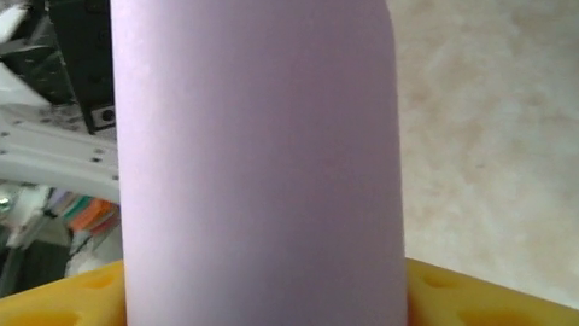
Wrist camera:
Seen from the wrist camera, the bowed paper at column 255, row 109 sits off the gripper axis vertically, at 4.5cm up.
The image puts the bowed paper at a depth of 6.2cm.
